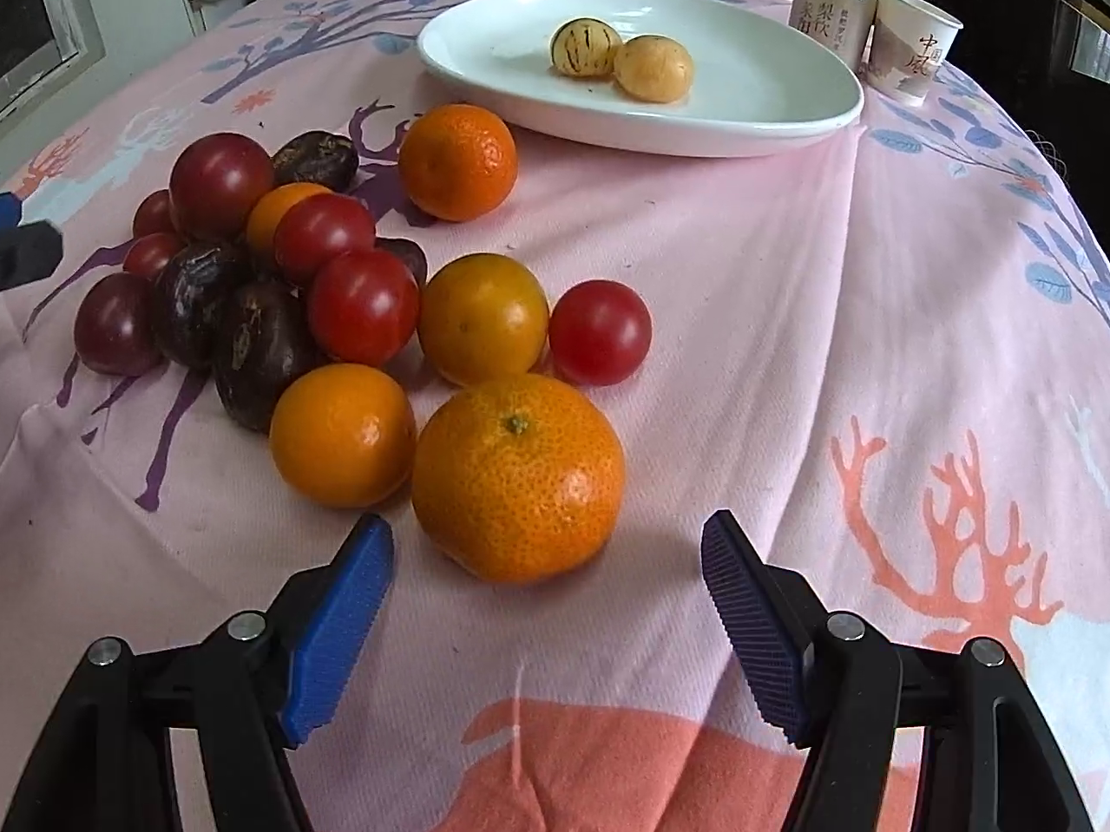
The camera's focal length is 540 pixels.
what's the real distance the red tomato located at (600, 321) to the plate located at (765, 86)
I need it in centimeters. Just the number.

24.9

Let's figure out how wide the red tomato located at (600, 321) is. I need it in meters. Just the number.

0.028

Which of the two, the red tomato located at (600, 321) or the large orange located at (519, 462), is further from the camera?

red tomato

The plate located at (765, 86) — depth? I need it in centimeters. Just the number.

27.8

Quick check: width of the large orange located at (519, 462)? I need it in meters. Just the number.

0.046

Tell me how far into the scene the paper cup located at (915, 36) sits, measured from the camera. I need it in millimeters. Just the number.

253

